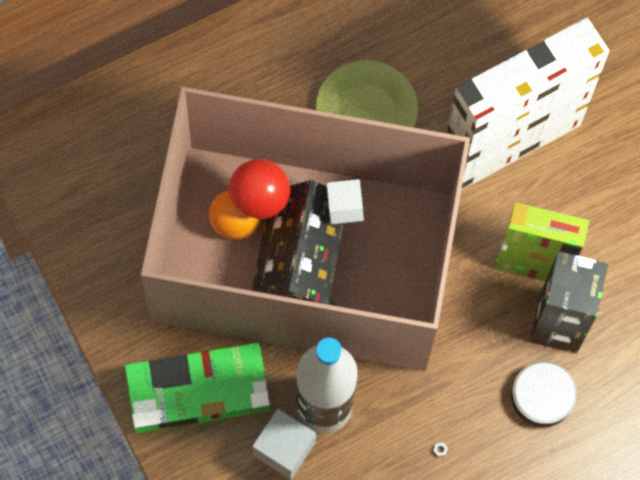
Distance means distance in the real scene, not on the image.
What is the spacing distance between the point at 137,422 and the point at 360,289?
357mm

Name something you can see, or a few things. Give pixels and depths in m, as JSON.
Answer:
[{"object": "box", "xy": [538, 240], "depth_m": 2.792}, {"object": "block", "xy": [345, 201], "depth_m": 2.836}]

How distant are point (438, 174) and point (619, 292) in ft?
0.98

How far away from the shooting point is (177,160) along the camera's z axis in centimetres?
284.6

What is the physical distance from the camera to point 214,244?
2.95 metres

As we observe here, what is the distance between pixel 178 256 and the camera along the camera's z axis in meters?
2.95

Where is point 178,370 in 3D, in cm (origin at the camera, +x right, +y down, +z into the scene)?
(-18.9, 17.4, 286.5)

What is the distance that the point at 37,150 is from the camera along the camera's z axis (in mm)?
2993

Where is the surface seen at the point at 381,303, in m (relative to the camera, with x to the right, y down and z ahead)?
(0.084, 0.087, 2.933)

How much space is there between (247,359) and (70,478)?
877mm

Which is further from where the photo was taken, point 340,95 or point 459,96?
point 340,95

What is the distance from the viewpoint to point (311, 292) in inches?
111.82

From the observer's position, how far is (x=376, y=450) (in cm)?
287.4

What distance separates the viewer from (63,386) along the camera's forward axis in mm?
3695

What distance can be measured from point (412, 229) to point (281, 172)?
22.4 centimetres

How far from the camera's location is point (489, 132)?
280.1 cm
